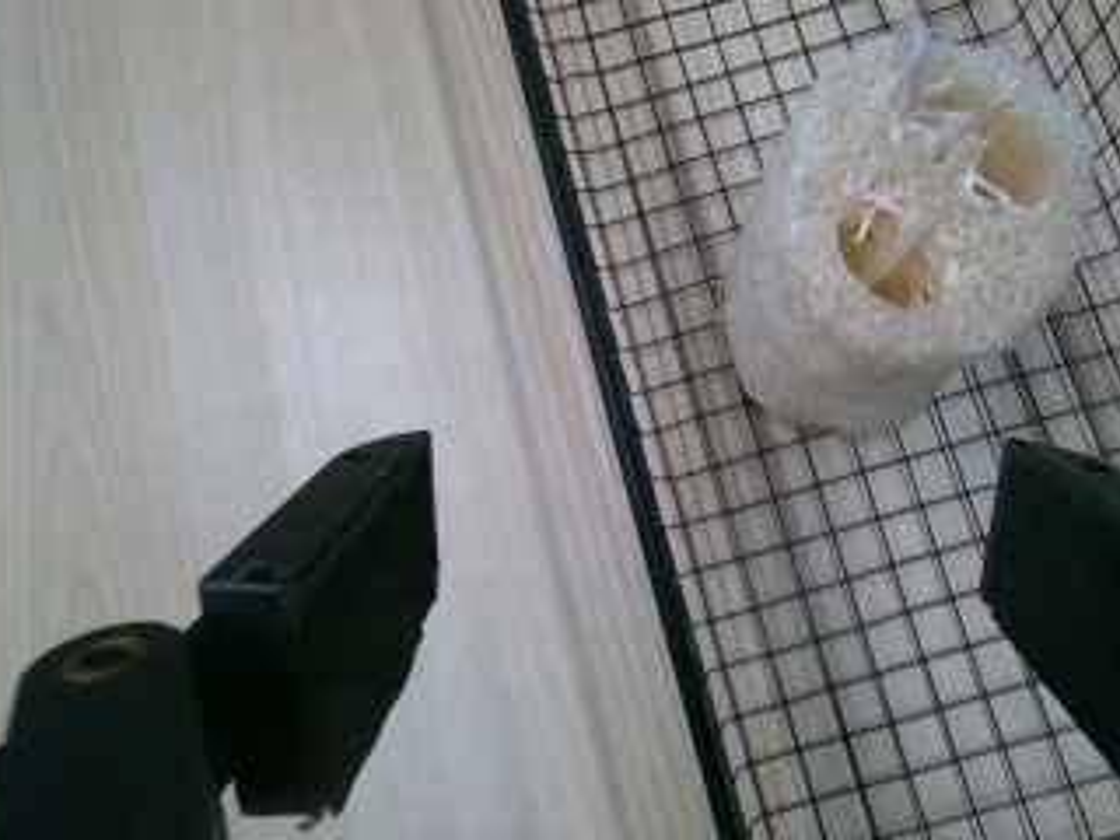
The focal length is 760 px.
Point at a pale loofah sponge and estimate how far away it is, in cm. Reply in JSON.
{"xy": [908, 250], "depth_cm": 14.3}
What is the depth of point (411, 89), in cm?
24.6
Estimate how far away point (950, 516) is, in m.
0.208
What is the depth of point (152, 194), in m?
0.246
